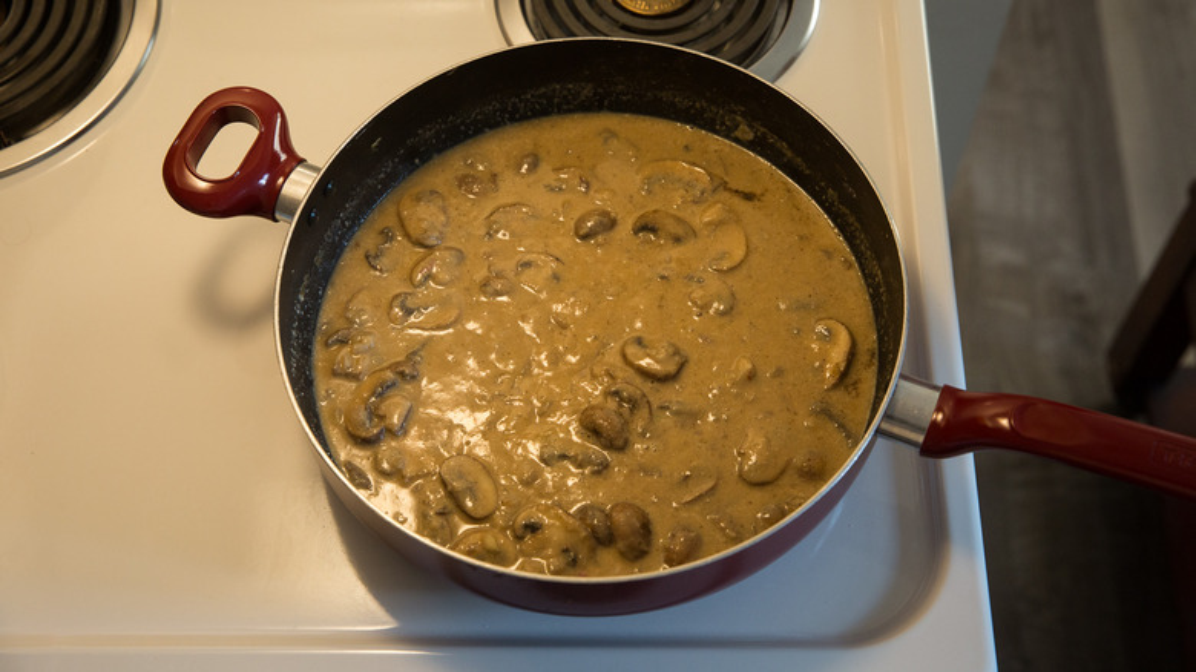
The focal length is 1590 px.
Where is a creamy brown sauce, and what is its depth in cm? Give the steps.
Position in the image: (595, 349)
Endpoints: (315, 362), (871, 335)
Size in the image = √((871 − 315)² + (362 − 335)²) = 557 px
Physical size ≈ 27.7 cm
Distance from the camera = focal length × physical size / size in the image = 1590 × 27.7 / 557 = 79.1 cm
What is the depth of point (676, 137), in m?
0.862
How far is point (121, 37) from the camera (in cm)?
88.7
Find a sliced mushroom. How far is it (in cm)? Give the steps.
Position in the image: (554, 539)
Endpoints: (515, 517), (592, 557)
Size in the image = √((592 − 515)² + (557 − 517)²) = 87 px
Physical size ≈ 4.0 cm
Distance from the camera = focal length × physical size / size in the image = 1590 × 4.0 / 87 = 73.1 cm
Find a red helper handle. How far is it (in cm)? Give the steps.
Position in the image: (250, 171)
Endpoints: (186, 207), (279, 105)
Size in the image = √((279 − 186)² + (207 − 105)²) = 138 px
Physical size ≈ 6.7 cm
Distance from the camera = focal length × physical size / size in the image = 1590 × 6.7 / 138 = 77.2 cm
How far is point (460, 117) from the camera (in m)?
0.848
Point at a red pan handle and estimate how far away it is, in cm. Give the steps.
Position in the image: (1063, 438)
Endpoints: (934, 413), (1195, 462)
Size in the image = √((1195 − 934)² + (462 − 413)²) = 266 px
Physical size ≈ 11.6 cm
Distance from the camera = focal length × physical size / size in the image = 1590 × 11.6 / 266 = 69.3 cm
